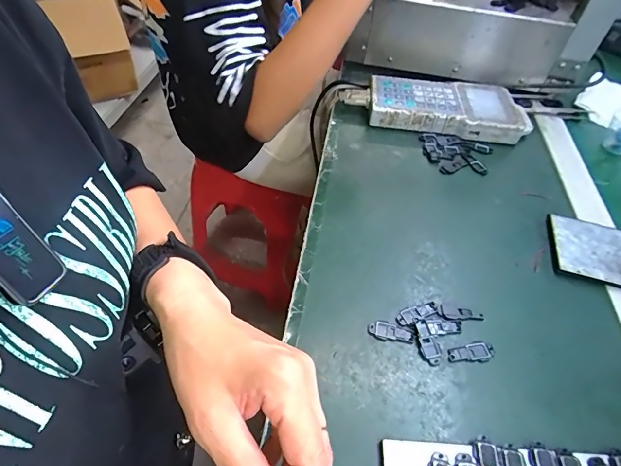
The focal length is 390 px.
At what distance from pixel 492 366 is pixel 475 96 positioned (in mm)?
380

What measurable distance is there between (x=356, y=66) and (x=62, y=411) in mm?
588

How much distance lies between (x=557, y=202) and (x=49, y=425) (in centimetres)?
50.6

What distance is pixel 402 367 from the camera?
1.045 feet

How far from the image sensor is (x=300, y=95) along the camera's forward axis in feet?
1.683

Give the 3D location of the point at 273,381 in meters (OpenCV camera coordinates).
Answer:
(-0.018, 0.073, 0.193)

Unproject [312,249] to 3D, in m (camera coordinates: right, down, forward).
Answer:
(0.002, 0.016, 0.388)

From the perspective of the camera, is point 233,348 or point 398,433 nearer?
point 233,348

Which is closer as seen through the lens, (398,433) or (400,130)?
(398,433)

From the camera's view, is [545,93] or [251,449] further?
[545,93]

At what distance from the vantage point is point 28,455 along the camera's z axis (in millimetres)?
177

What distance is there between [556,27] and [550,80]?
0.079 metres

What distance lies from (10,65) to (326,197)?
0.986 ft

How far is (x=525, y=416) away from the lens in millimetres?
293

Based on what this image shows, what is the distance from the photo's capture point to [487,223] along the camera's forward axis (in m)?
0.436

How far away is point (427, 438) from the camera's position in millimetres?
283

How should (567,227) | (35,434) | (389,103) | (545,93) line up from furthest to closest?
(545,93) > (389,103) > (567,227) > (35,434)

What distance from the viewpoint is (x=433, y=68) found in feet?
1.955

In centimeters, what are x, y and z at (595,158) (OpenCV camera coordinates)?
(40.1, -10.5, 55.3)

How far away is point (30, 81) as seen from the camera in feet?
0.703

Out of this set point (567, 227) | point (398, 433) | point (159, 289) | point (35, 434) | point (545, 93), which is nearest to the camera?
point (35, 434)

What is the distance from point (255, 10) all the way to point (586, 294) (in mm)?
511

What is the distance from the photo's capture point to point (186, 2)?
0.525m
